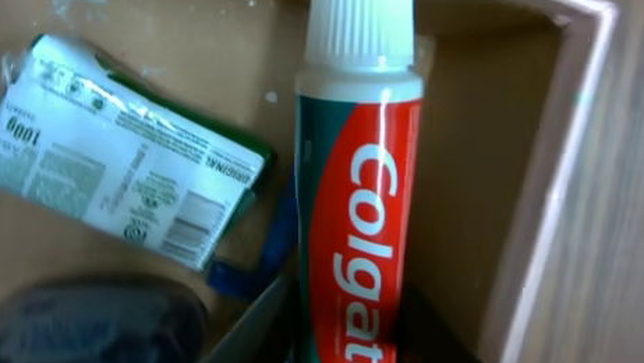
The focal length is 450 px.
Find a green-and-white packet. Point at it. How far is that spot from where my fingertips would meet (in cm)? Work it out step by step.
Where the fingertips would meet: at (341, 298), depth: about 9.5 cm
Green-and-white packet: at (115, 158), depth: about 15.4 cm
Ahead = object depth - fingertip depth = 15.4 - 9.5 = 5.9 cm
Right of the fingertips: about -7.8 cm
Down from the fingertips: about -2.7 cm
Total distance = sqrt(ahead^2 + right^2 + down^2) = sqrt(5.9^2 + (-7.8)^2 + (-2.7)^2) = 10.1 cm
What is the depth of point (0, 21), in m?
0.166
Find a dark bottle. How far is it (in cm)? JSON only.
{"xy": [52, 332], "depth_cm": 14.4}
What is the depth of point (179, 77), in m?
0.181
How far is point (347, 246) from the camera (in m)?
0.071
